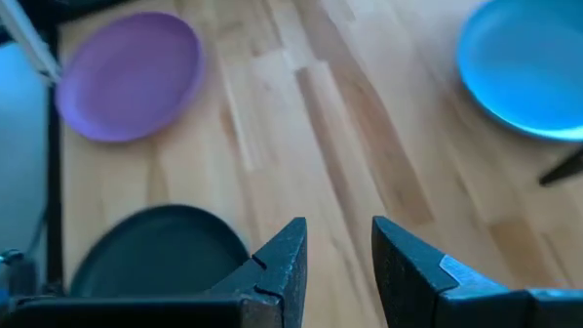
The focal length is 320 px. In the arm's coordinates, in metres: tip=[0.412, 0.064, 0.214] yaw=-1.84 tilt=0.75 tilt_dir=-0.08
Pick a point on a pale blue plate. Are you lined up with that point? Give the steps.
Pale blue plate: at (537, 48)
Going straight down, the gripper lands at: (359, 275)
Gap right in the image ~ 0.217 m
Gap up in the image ~ 0.250 m
Image right, in the arm's axes = (cos(yaw), sin(yaw)) = (cos(-1.84), sin(-1.84)) = (-0.266, -0.964)
Image up, in the arm's axes = (-sin(yaw), cos(yaw)) = (0.964, -0.266)
Move = gap right * image right + gap up * image up = 0.217 * (-0.266, -0.964) + 0.250 * (0.964, -0.266) = (0.183, -0.276) m
Goal = tip + move = (0.412, 0.064) + (0.183, -0.276) = (0.595, -0.212) m
Distance to move = sqrt(0.183**2 + (-0.276)**2) = 0.331 m
Lined up (within 0.02 m)? 0.331 >= 0.02, so no
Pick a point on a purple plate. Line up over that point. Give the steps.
Purple plate: at (133, 74)
Going straight down, the gripper lands at: (359, 275)
Gap right in the image ~ -0.295 m
Gap up in the image ~ 0.263 m
Image right, in the arm's axes = (cos(yaw), sin(yaw)) = (cos(-1.84), sin(-1.84)) = (-0.266, -0.964)
Image up, in the arm's axes = (-sin(yaw), cos(yaw)) = (0.964, -0.266)
Move = gap right * image right + gap up * image up = -0.295 * (-0.266, -0.964) + 0.263 * (0.964, -0.266) = (0.332, 0.214) m
Goal = tip + move = (0.412, 0.064) + (0.332, 0.214) = (0.744, 0.278) m
Distance to move = sqrt(0.332**2 + 0.214**2) = 0.395 m
Lined up to begin with (within 0.02 m)? 0.395 >= 0.02, so no
